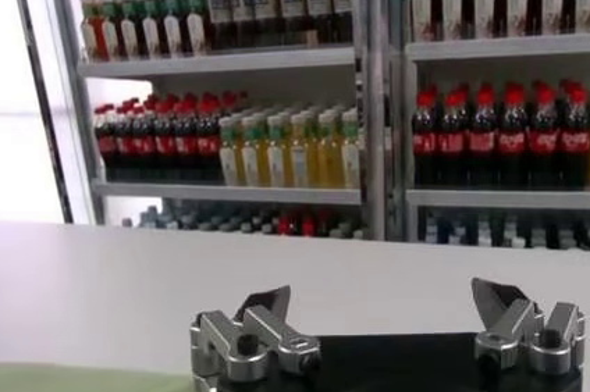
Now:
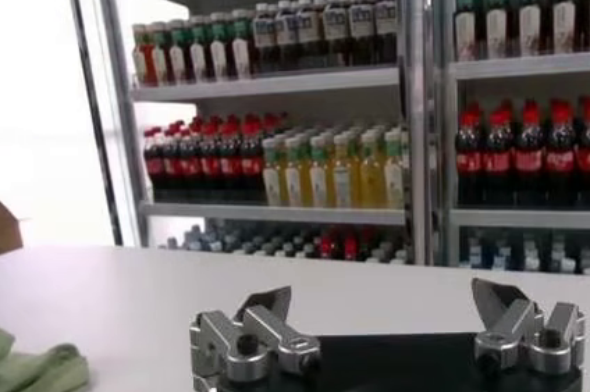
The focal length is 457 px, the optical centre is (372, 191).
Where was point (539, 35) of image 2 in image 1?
[493, 18]
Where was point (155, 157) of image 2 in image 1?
[106, 135]
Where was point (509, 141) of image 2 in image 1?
[464, 122]
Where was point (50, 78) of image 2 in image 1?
out of view
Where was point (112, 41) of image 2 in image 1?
[60, 12]
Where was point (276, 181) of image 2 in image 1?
[232, 160]
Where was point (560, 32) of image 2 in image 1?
[513, 15]
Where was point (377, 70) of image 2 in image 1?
[334, 49]
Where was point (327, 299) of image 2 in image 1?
[272, 272]
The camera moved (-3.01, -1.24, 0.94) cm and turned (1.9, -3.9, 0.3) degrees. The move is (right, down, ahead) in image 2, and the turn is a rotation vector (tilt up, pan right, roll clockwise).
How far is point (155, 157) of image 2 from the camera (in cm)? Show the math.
Same point in image 1: (106, 135)
Lens distortion: small
With the camera's turn undone = (106, 135) rotated by (-1.9, 3.9, -0.3) degrees = (147, 153)
Shift in x = 147 − 155 = -8 px, too small to triangulate
Depth ≈ 139.4 cm
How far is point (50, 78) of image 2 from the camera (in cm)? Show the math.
Same point in image 1: out of view, so can't triangulate
Depth ≈ 223.4 cm
